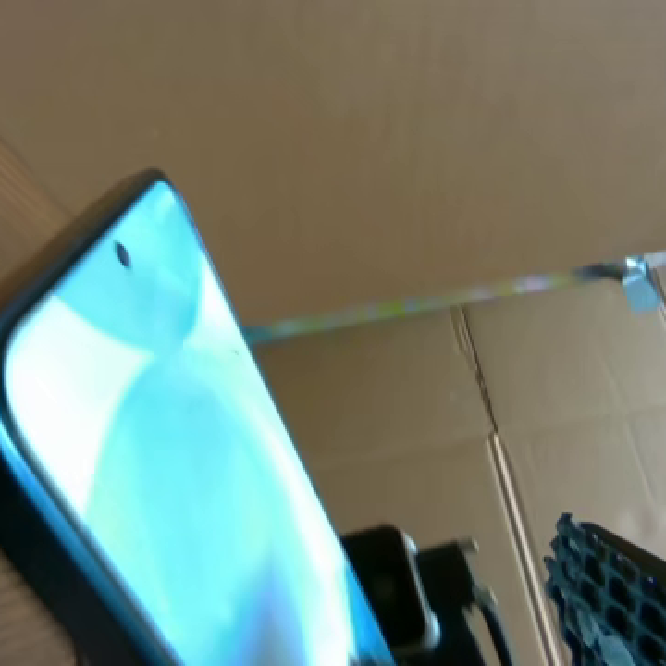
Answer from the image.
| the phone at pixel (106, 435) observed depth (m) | 0.063 |
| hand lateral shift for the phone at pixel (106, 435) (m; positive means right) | -0.016 |
